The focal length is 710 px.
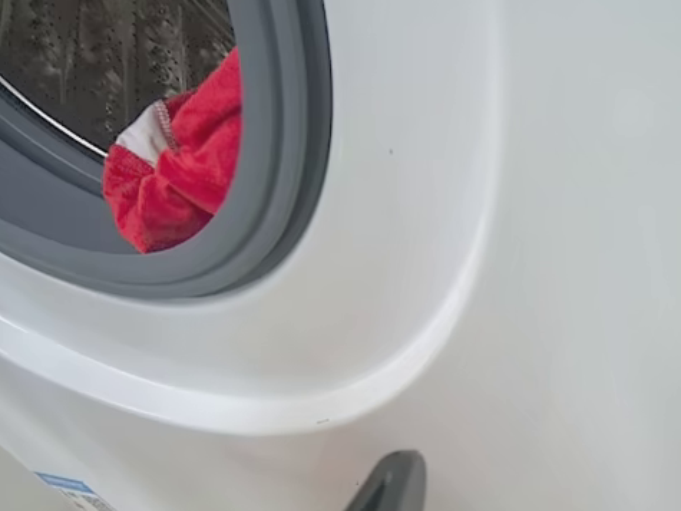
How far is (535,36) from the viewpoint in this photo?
169 millimetres

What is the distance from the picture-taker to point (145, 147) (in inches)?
15.07

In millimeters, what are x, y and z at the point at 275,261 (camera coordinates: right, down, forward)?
(-25, 3, 314)

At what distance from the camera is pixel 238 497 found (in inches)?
17.67

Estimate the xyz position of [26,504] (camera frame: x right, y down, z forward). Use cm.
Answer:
(-31.4, 25.6, 79.2)

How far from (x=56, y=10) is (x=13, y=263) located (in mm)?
162

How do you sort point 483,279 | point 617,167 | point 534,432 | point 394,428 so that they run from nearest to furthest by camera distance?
point 617,167 < point 483,279 < point 534,432 < point 394,428

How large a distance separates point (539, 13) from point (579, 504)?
20.4cm

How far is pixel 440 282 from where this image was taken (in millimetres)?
254

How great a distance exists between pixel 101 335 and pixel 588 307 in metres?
0.296

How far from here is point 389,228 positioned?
26.0 centimetres

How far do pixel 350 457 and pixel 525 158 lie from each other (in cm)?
20.8

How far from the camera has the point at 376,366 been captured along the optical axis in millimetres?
312

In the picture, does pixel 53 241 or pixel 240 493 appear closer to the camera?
pixel 53 241

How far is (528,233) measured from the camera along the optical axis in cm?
20.5

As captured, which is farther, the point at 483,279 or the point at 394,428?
the point at 394,428

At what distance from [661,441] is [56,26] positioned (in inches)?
16.55

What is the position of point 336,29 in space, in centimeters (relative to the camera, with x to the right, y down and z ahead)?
(0.0, -6.5, 22.1)

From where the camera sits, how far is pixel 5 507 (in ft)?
2.636

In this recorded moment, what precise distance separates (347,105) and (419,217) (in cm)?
4.2

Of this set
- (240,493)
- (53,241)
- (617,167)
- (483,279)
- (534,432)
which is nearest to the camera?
(617,167)

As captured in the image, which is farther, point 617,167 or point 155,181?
point 155,181

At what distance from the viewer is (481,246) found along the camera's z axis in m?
0.221
